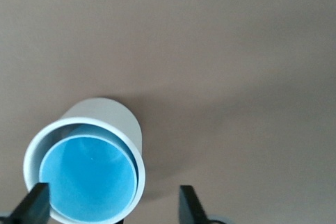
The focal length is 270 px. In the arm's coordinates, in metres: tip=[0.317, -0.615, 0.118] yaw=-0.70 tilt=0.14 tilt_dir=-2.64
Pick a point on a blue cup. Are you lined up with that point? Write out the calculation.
Blue cup: at (89, 179)
Going straight down, the gripper lands at: (127, 136)
Offset right in the image ~ -0.034 m
Offset up in the image ~ -0.028 m
Image right, in the arm's axes = (cos(yaw), sin(yaw)) = (cos(-0.70), sin(-0.70)) = (0.765, -0.644)
Image up, in the arm's axes = (-sin(yaw), cos(yaw)) = (0.644, 0.765)
Move = offset right * image right + offset up * image up = -0.034 * (0.765, -0.644) + (-0.028) * (0.644, 0.765) = (-0.044, 0.000) m
New position = tip + move = (0.317, -0.615) + (-0.044, 0.000) = (0.273, -0.615) m
Distance to move = sqrt((-0.044)**2 + 0.000**2) = 0.044 m
Lined up (within 0.02 m)? 0.044 >= 0.02, so no
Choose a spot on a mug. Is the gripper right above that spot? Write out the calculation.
Mug: at (115, 116)
Going straight down, the gripper lands at: (127, 136)
Offset right in the image ~ -0.005 m
Offset up in the image ~ 0.035 m
Image right, in the arm's axes = (cos(yaw), sin(yaw)) = (cos(-0.70), sin(-0.70)) = (0.765, -0.644)
Image up, in the arm's axes = (-sin(yaw), cos(yaw)) = (0.644, 0.765)
Move = offset right * image right + offset up * image up = -0.005 * (0.765, -0.644) + 0.035 * (0.644, 0.765) = (0.019, 0.030) m
New position = tip + move = (0.317, -0.615) + (0.019, 0.030) = (0.336, -0.585) m
Distance to move = sqrt(0.019**2 + 0.030**2) = 0.036 m
Lined up (within 0.02 m)? 0.036 >= 0.02, so no
